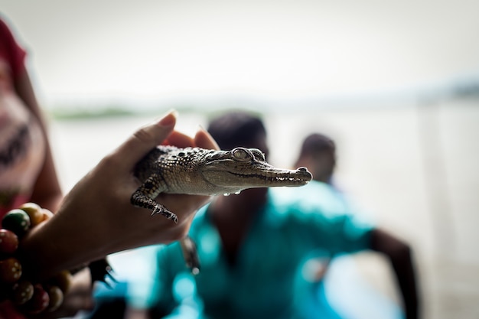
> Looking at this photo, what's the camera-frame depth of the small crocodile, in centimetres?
The camera is 36.0 cm from the small crocodile.
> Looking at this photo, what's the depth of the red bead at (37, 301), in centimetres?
The camera is 37.9 cm from the red bead at (37, 301).
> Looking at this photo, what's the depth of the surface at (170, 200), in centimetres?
The camera is 37.3 cm from the surface at (170, 200).
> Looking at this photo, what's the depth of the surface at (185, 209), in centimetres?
The camera is 37.2 cm from the surface at (185, 209).
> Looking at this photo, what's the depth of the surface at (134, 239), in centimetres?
The camera is 38.1 cm from the surface at (134, 239).
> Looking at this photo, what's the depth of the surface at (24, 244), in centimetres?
The camera is 37.8 cm from the surface at (24, 244).
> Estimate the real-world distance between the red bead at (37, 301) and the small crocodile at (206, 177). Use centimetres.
14.4 cm or so.
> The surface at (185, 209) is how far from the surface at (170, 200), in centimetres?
Roughly 1.2 cm in a straight line.
